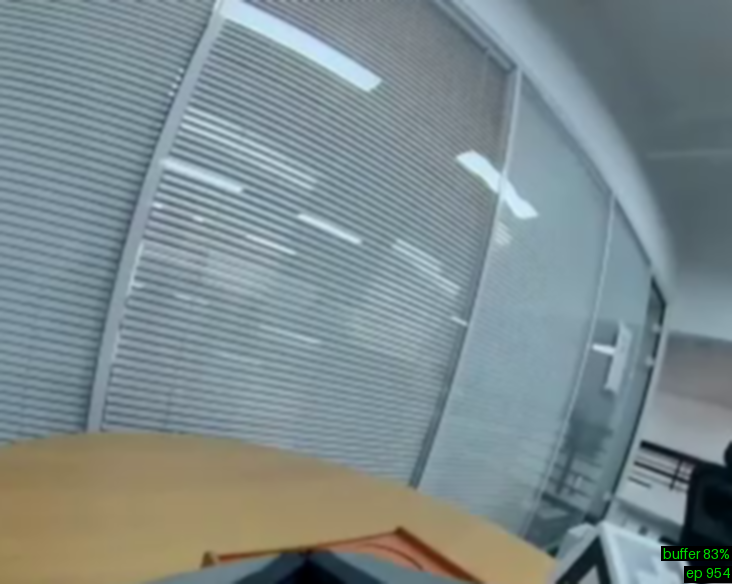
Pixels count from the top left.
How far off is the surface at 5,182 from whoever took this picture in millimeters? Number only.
555
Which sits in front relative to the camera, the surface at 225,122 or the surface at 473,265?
surface at 225,122
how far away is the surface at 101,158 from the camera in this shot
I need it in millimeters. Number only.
677
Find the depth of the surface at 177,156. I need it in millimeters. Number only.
771
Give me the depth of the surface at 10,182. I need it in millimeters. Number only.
561
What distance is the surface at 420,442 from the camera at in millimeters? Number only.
1243
